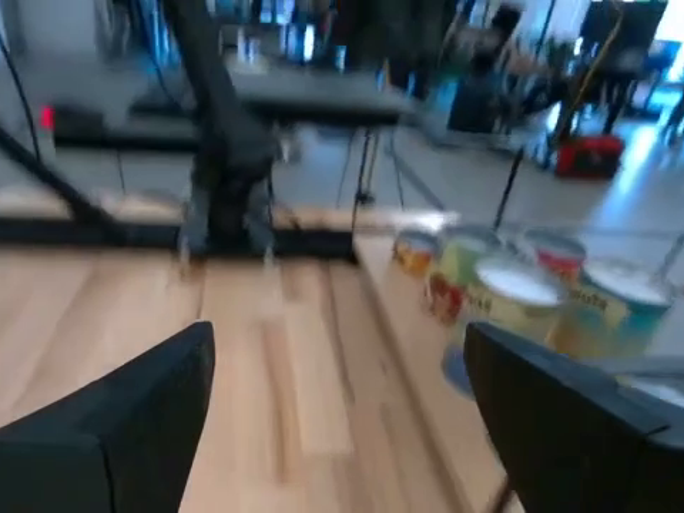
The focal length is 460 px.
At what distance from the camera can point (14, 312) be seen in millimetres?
440

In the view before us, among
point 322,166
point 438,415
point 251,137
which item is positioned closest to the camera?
point 438,415

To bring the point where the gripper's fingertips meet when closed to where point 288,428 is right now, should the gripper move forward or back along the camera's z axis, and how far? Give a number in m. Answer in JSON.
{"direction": "forward", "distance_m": 0.268}

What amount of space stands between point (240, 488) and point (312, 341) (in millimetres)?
179

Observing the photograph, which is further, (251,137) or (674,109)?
(674,109)

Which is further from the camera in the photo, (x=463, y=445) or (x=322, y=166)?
(x=322, y=166)

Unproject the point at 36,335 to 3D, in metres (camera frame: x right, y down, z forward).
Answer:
(-0.295, 0.076, 0.418)

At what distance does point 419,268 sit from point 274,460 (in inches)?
10.71

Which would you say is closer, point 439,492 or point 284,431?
point 439,492

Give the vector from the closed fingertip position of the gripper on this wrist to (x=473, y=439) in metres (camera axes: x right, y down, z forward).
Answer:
(0.093, 0.114, 0.231)

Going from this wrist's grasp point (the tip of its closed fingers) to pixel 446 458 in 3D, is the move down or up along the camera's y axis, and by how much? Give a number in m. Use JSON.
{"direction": "down", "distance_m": 0.123}

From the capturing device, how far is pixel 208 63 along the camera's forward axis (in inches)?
20.57

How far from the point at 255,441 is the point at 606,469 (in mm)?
333

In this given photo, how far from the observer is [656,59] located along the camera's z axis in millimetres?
4400

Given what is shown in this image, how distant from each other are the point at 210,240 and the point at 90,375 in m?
0.242

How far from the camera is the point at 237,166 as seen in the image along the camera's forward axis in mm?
532

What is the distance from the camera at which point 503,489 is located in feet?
0.853

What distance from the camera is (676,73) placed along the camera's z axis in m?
4.458

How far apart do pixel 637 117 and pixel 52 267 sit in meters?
5.374

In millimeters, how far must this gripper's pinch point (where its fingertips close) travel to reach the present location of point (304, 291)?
449

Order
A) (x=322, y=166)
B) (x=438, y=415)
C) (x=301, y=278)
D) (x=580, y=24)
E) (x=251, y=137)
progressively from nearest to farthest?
(x=438, y=415) → (x=251, y=137) → (x=301, y=278) → (x=322, y=166) → (x=580, y=24)

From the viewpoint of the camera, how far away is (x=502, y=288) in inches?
13.56

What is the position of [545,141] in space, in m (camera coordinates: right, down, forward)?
(1.854, -1.055, 4.387)

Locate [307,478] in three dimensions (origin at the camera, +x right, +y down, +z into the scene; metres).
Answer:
(-0.027, 0.165, 0.340)

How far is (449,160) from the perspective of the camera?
4198 millimetres

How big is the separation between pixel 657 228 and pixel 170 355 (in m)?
4.080

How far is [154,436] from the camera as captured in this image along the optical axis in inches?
2.77
